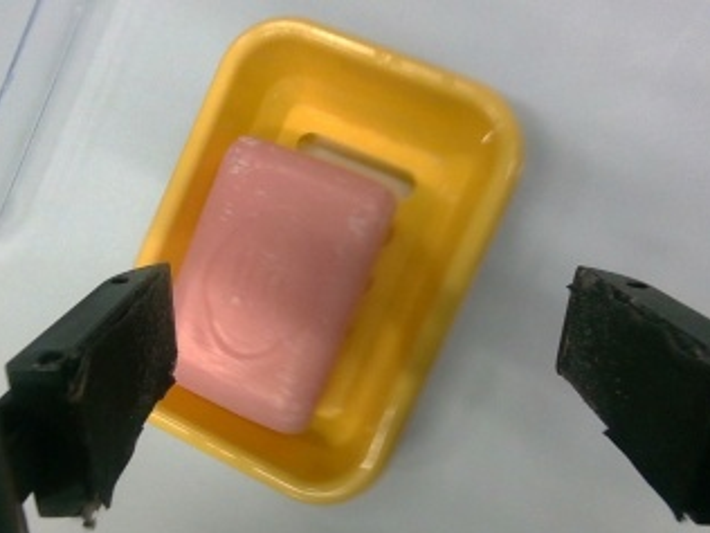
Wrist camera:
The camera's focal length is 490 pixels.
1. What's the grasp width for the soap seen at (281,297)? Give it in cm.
4.9 centimetres
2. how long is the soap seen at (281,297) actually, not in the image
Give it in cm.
7.6 centimetres
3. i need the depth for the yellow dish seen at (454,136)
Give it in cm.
14.7 centimetres
